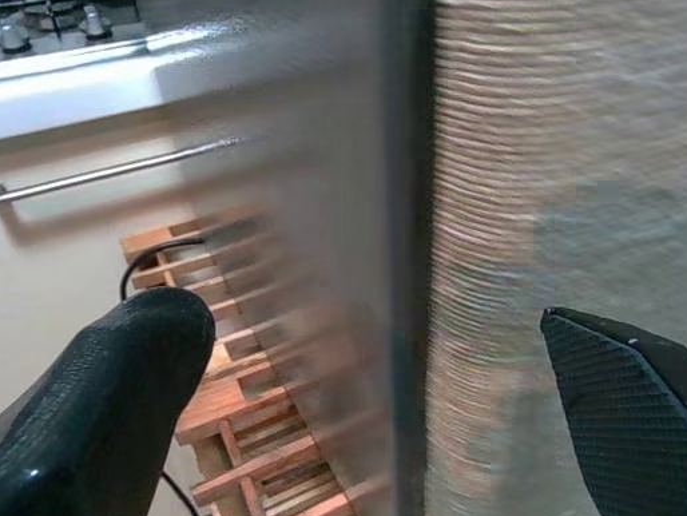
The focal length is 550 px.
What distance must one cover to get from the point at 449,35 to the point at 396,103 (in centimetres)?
1.7

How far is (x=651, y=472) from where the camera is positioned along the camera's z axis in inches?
2.80

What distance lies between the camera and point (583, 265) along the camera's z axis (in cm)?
11.0

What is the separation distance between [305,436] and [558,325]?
213 millimetres

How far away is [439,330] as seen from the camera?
128mm

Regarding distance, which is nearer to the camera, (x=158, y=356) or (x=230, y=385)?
(x=158, y=356)

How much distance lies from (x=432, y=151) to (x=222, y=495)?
0.23m

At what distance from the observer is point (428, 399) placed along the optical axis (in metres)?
0.14

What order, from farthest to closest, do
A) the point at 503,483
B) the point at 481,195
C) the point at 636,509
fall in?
the point at 503,483 > the point at 481,195 > the point at 636,509

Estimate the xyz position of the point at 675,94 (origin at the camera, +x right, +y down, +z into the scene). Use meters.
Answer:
(0.058, -0.029, 0.096)

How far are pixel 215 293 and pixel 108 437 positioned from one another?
340mm

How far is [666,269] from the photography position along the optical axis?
0.390ft

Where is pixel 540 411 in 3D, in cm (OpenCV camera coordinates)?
(4.8, 3.7, 13.2)

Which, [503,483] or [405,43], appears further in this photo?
[503,483]

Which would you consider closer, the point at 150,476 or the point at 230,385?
the point at 150,476

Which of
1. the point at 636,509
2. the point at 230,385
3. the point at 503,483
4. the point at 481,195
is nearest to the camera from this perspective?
the point at 636,509

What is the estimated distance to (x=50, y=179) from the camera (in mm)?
472

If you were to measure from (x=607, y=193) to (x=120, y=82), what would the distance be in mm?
464

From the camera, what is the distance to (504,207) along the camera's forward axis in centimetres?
10.4

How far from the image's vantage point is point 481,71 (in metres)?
0.09

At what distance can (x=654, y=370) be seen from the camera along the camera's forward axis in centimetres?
7.2

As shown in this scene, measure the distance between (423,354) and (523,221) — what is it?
4.6 cm

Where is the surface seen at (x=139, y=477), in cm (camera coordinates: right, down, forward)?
(-2.8, 3.0, 7.3)
